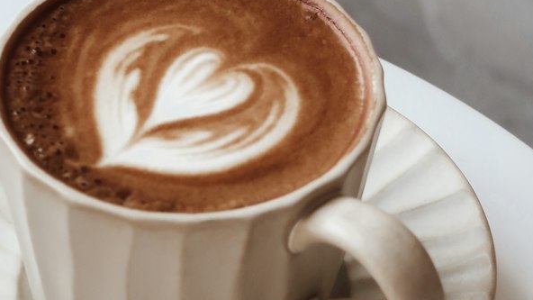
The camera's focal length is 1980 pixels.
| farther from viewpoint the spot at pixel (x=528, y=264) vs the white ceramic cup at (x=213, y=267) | the spot at pixel (x=528, y=264) |
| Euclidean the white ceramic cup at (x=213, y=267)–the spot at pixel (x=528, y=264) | 0.12 m |
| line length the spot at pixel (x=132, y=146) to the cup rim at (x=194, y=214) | 0.03 m |
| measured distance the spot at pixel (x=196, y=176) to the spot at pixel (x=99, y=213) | 0.03 m |
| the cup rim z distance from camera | 0.43 m |
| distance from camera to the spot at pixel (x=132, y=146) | 0.45 m |
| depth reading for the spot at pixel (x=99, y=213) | 0.43 m |
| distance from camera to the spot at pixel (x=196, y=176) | 0.44 m |
